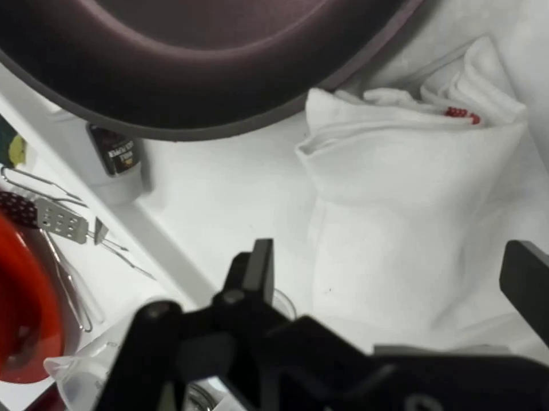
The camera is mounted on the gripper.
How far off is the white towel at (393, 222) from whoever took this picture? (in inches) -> Roughly 8.3 in from the viewpoint.
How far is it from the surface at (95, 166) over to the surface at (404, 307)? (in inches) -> Best guess: 8.5 in.
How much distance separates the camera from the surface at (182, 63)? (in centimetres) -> Close to 25.9 cm.
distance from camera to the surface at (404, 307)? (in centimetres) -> Looks like 23.1 cm.
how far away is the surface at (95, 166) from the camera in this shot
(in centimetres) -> Roughly 29.0 cm.
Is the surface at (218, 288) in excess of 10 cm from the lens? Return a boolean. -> true
